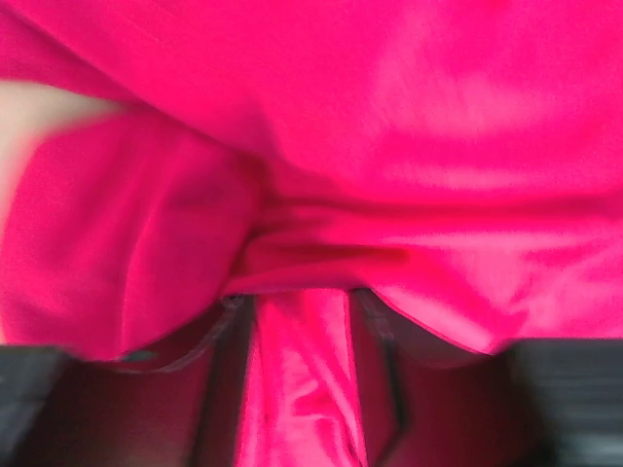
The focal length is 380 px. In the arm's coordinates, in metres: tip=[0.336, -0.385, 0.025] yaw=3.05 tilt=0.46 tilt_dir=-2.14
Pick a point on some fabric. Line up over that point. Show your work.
Fabric: at (416, 151)
Spot straight below the gripper: (303, 282)
Error right in the image ~ 0.041 m
Error up in the image ~ 0.049 m
Image right, in the arm's axes = (cos(yaw), sin(yaw)) = (cos(3.05), sin(3.05)) = (-0.996, 0.091)
Image up, in the arm's axes = (-sin(yaw), cos(yaw)) = (-0.091, -0.996)
Move = error right * image right + error up * image up = 0.041 * (-0.996, 0.091) + 0.049 * (-0.091, -0.996) = (-0.045, -0.045) m
Target = tip + move = (0.336, -0.385) + (-0.045, -0.045) = (0.291, -0.430) m
Distance to move = sqrt((-0.045)**2 + (-0.045)**2) = 0.064 m
Lined up to begin with (within 0.02 m)? 0.064 >= 0.02, so no
